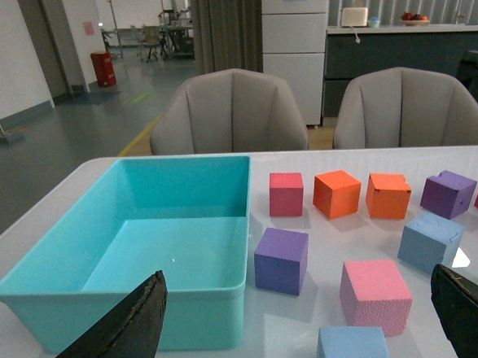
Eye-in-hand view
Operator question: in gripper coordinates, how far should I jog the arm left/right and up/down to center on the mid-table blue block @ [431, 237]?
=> right by 217 mm, then down by 186 mm
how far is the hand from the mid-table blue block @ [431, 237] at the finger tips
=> 389 mm
